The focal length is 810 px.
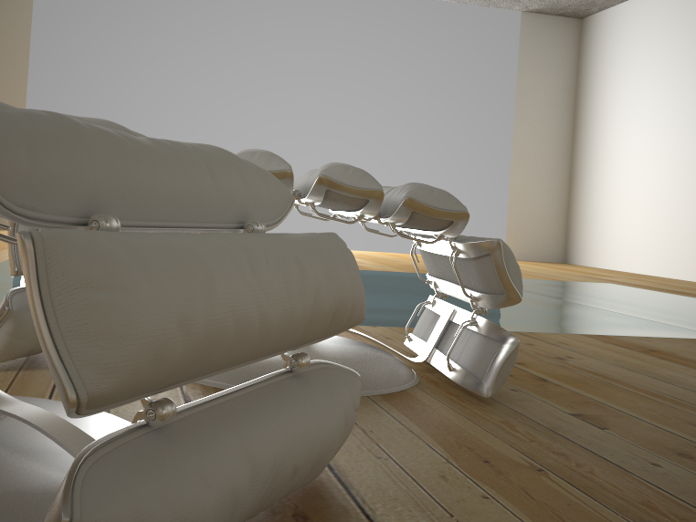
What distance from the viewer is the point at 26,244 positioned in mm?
515

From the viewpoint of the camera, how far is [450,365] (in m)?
1.58

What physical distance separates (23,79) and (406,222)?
20.2 ft

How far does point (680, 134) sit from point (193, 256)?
6690 millimetres

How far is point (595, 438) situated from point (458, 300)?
6.97 ft

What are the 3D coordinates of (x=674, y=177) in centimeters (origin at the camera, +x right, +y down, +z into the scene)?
(264, -68, 667)

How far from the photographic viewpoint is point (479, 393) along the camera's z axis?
1490 millimetres

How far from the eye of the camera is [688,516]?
990mm

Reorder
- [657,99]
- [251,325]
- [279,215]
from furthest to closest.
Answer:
[657,99] > [279,215] > [251,325]

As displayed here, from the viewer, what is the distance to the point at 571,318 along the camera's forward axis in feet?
10.0

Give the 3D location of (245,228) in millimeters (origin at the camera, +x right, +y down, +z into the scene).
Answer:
(-117, -37, 920)

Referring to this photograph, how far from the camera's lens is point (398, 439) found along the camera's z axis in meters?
1.22

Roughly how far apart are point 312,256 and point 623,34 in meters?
7.33

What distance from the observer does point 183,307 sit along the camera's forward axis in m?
0.59

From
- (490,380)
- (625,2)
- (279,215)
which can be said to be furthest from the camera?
(625,2)

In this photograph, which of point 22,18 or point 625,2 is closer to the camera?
point 22,18

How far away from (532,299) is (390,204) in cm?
234

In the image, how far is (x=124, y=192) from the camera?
2.33ft

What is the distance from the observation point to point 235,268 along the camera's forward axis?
68cm

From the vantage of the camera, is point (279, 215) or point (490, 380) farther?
point (490, 380)

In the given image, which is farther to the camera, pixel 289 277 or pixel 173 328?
pixel 289 277

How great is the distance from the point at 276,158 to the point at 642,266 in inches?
244

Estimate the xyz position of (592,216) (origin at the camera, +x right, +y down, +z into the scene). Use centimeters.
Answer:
(231, -42, 779)
